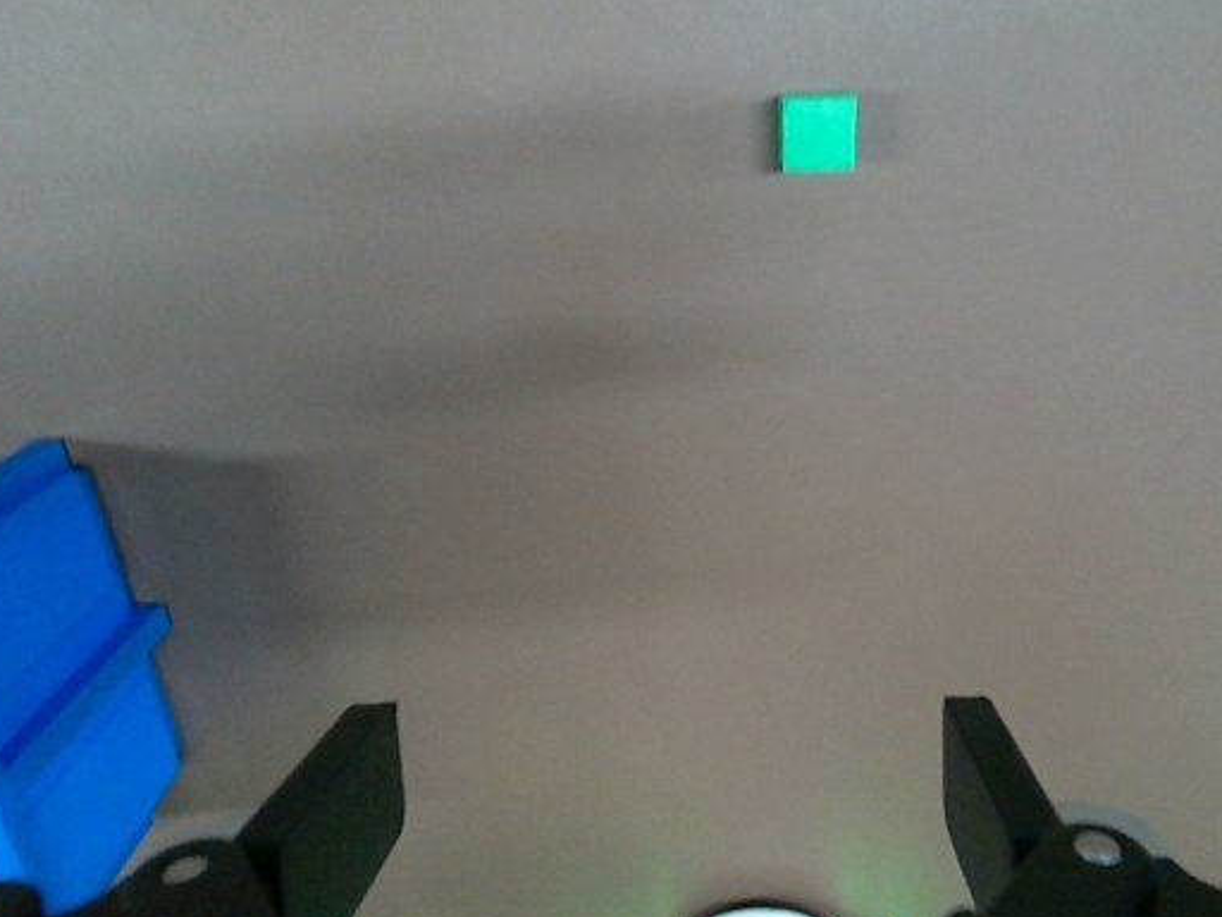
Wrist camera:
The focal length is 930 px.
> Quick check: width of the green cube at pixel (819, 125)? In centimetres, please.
3.7 centimetres.
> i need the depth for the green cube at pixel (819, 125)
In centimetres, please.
44.5 centimetres.
